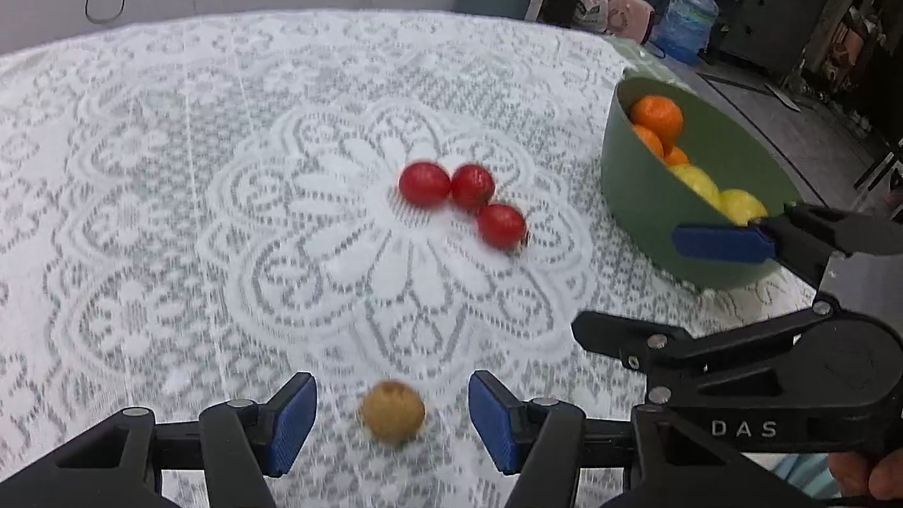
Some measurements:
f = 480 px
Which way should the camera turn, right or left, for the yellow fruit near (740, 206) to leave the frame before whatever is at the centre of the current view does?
Left.

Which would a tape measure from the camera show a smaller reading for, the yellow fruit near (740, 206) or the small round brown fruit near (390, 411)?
The small round brown fruit.

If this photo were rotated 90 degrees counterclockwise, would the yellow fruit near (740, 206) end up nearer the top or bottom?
Top.

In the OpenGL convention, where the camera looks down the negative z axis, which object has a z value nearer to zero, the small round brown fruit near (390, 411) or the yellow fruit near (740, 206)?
The small round brown fruit.

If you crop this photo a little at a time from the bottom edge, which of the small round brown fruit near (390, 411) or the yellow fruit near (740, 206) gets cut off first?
The small round brown fruit.

